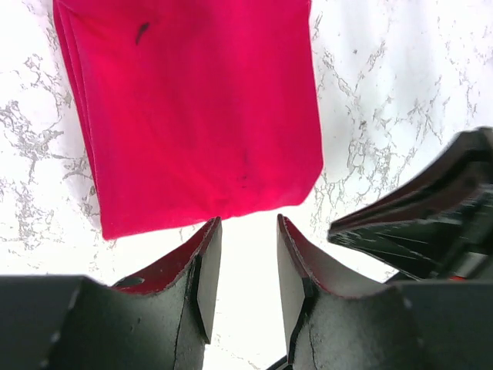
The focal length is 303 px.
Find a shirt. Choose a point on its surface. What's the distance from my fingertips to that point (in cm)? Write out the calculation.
Where the fingertips would meet: pixel (247, 224), depth ≈ 14.9 cm
Shirt: pixel (193, 115), depth ≈ 25.3 cm
Ahead = object depth - fingertip depth = 25.3 - 14.9 = 10.4 cm
Right of the fingertips ≈ -4.7 cm
Down from the fingertips ≈ -7.7 cm
Total distance = sqrt(ahead^2 + right^2 + down^2) = sqrt(10.4^2 + (-4.7)^2 + (-7.7)^2) = 13.8 cm
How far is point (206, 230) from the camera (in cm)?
12.3
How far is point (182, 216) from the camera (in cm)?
26.3
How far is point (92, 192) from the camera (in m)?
0.252
